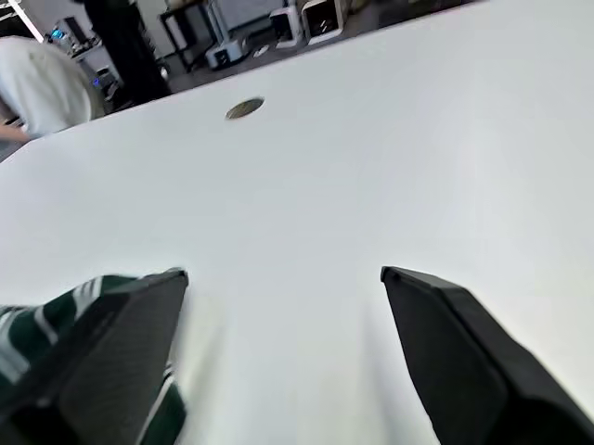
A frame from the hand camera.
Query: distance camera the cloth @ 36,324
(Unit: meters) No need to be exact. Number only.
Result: 0.19
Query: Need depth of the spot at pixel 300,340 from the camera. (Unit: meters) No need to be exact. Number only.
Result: 0.15
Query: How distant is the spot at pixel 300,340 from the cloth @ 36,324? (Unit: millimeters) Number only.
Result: 178
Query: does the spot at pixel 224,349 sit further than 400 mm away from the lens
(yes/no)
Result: No.
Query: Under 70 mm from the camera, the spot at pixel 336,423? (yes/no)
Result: No.
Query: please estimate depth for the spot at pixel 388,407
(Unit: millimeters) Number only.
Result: 116
